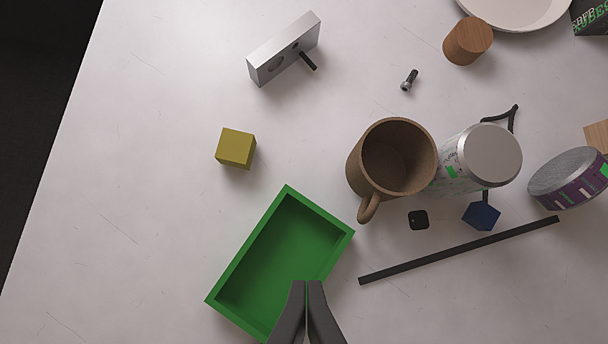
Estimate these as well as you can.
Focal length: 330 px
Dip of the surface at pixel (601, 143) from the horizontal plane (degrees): 90
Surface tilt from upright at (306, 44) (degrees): 0
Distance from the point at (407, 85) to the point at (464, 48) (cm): 8.7
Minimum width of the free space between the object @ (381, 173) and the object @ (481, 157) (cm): 0.5
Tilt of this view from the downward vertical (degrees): 11
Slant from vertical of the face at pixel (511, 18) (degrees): 90
